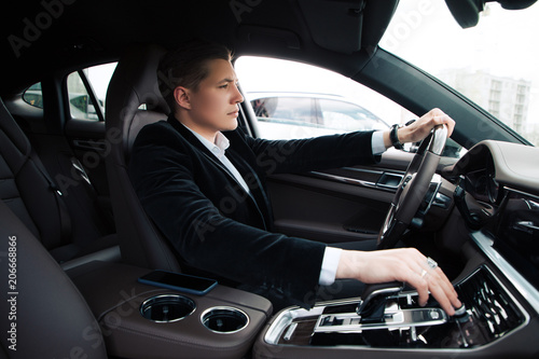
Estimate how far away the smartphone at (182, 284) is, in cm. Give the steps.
Opposite edges: (144, 275), (212, 289)
Actual size across the line of sight: about 20.6 cm
Apparent size = sqrt((212 - 144)^2 + (289 - 275)^2) = 69 px
Focal length: about 400 px
Depth = focal length * actual size / apparent size = 400 * 20.6 / 69 = 119.4 cm
